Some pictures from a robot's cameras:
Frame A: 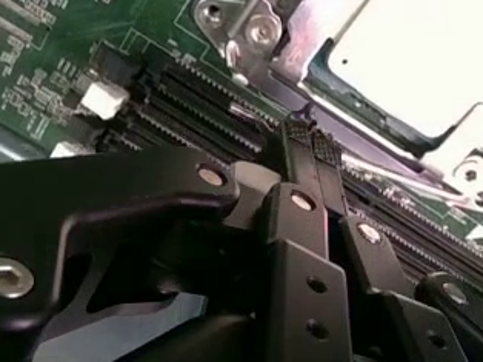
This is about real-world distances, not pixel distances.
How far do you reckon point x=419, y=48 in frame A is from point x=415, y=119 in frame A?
1.9 centimetres

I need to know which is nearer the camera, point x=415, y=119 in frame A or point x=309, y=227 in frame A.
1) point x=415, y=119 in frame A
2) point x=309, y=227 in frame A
2

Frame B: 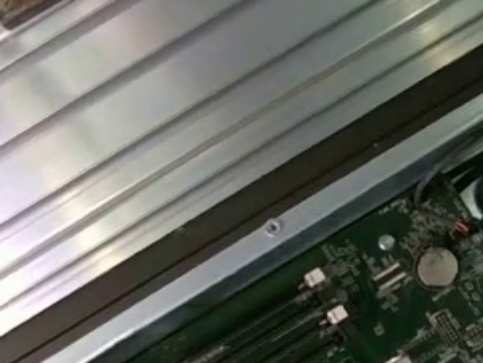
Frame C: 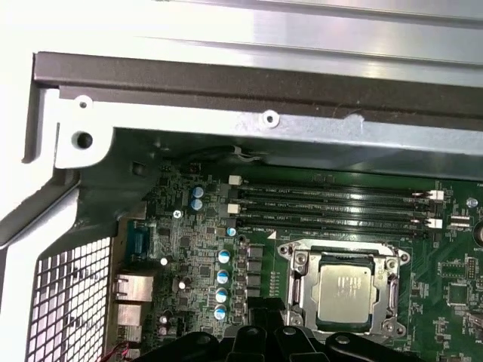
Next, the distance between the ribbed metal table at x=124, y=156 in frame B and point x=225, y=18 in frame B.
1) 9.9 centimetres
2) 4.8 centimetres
1

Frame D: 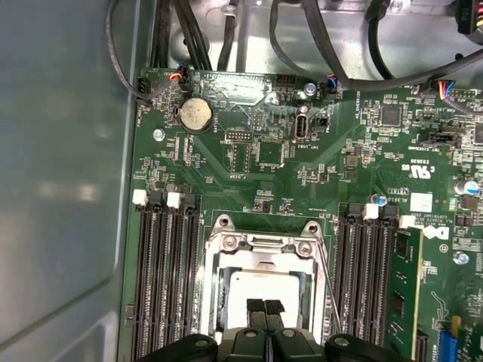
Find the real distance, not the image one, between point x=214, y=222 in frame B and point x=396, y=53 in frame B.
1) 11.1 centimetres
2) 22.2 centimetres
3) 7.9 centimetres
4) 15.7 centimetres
2

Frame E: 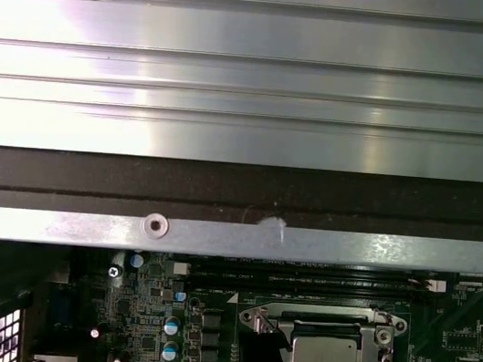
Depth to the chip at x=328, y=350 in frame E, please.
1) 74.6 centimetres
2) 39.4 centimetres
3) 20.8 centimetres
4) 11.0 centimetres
3

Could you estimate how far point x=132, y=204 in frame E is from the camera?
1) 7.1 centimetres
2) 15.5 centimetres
1

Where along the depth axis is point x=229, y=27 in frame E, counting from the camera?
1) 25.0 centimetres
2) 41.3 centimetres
1

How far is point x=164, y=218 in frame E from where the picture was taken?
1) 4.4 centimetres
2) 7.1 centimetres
2

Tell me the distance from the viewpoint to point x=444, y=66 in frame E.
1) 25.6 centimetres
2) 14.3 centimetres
1

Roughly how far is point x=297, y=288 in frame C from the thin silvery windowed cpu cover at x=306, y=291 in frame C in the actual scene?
0.7 centimetres

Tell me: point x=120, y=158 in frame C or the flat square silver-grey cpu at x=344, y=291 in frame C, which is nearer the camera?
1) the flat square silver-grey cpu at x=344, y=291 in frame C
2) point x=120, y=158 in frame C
2

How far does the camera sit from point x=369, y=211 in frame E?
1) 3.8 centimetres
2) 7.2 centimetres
2

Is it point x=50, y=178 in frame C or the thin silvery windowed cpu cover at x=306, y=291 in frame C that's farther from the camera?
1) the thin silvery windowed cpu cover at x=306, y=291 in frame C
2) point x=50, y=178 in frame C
1

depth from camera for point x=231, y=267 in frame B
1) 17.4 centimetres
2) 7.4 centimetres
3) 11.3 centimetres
1

